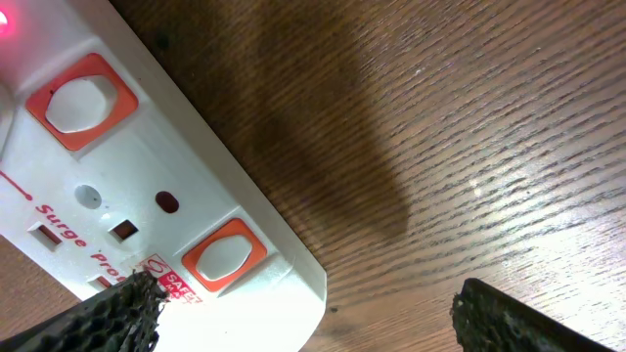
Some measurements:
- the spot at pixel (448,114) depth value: 9.6 cm.
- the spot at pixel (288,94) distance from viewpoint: 9.6 cm.
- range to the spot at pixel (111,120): 7.8 cm.
